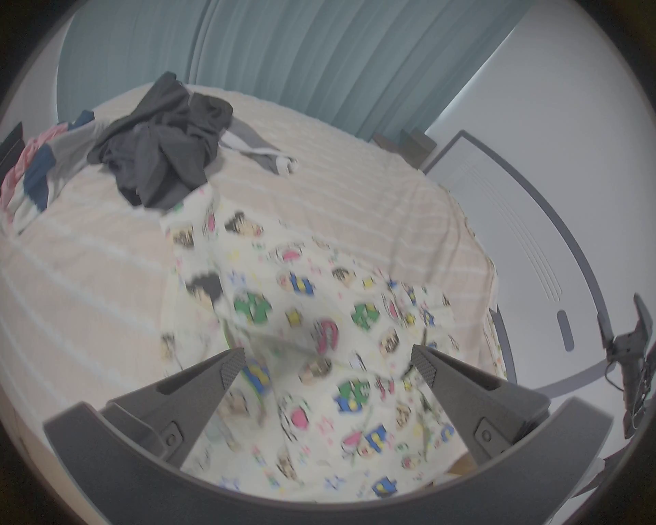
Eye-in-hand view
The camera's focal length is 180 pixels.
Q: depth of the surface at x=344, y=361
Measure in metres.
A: Around 0.230 metres.
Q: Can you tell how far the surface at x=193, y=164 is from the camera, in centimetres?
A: Around 19.5 centimetres.
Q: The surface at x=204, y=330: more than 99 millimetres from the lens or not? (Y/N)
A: Y.
